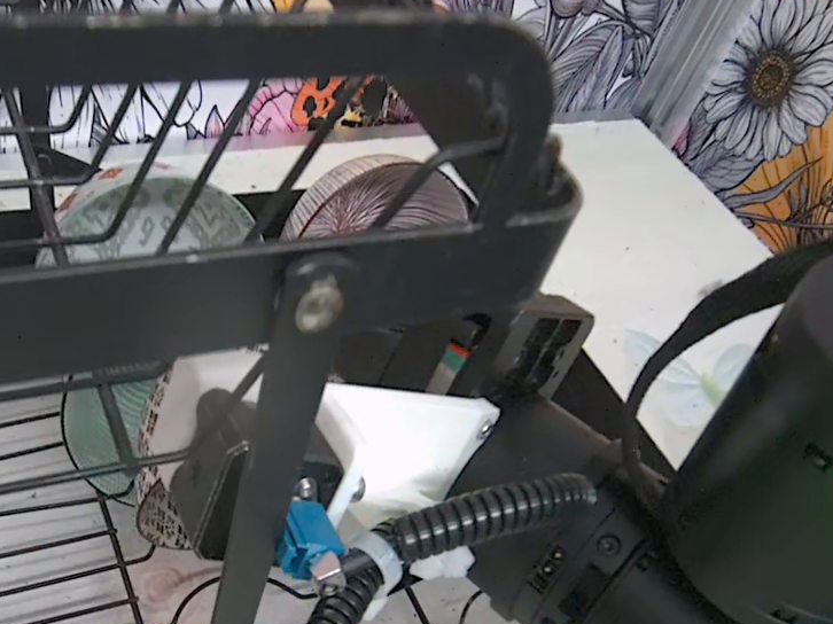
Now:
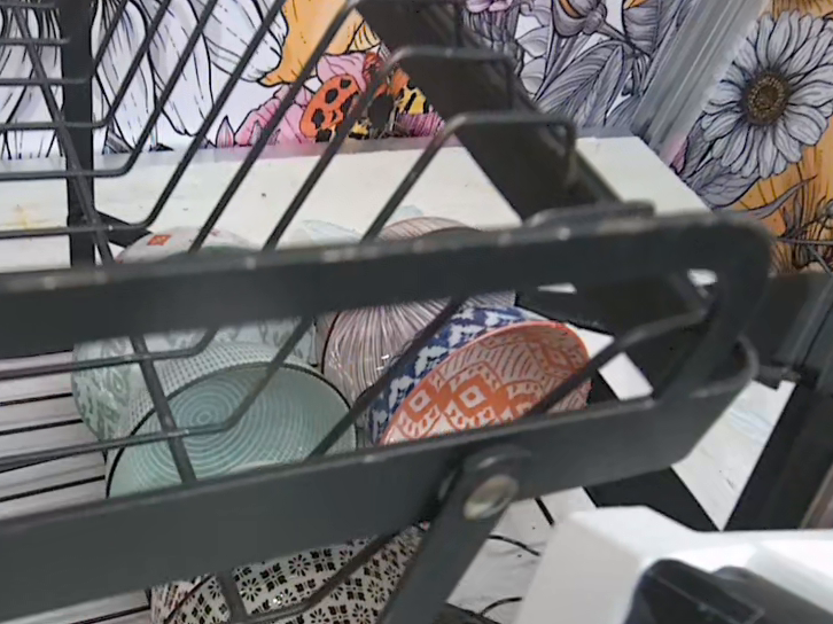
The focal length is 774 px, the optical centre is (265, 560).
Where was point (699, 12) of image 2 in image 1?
out of view
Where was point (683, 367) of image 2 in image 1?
moved
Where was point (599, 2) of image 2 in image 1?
out of view
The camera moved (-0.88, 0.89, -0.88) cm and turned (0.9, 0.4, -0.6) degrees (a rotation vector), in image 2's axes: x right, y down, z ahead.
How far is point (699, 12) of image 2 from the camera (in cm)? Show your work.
In image 1: out of view, so can't triangulate
Depth by eye ≈ 68.9 cm
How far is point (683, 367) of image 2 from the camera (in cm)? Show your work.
In image 1: it moved, so can't triangulate
Depth by eye ≈ 11.1 cm
